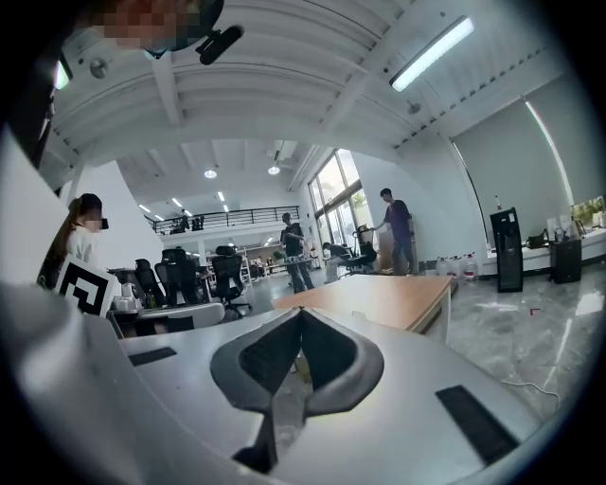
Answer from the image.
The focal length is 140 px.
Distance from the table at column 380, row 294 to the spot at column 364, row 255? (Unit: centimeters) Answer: 205 centimeters.
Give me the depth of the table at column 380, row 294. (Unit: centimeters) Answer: 81 centimeters.
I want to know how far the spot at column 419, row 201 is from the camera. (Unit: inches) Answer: 91 inches.
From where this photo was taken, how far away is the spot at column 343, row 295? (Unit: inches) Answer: 38 inches.
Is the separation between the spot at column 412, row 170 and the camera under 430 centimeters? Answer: Yep.
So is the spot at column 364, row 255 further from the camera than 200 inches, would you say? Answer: Nope.
